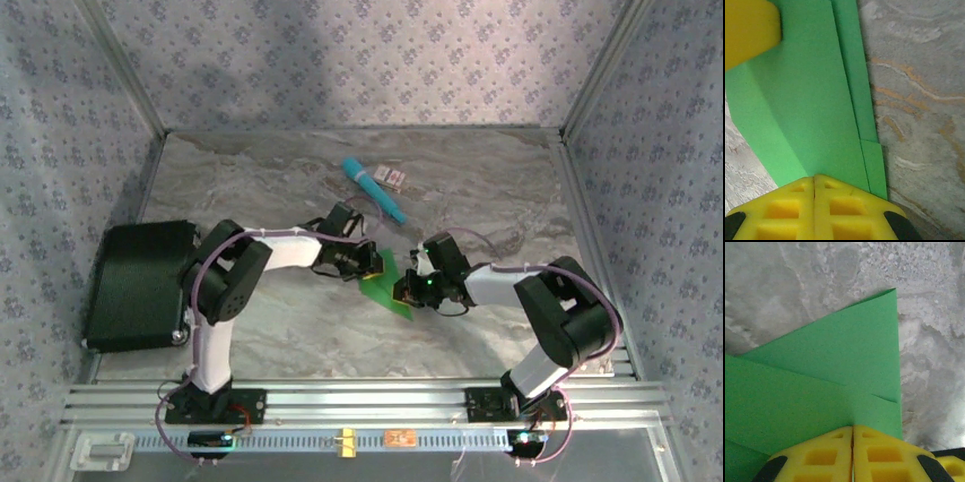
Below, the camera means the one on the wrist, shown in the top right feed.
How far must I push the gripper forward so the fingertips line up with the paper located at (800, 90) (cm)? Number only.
1.2

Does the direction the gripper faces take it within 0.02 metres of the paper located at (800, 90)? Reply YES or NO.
NO.

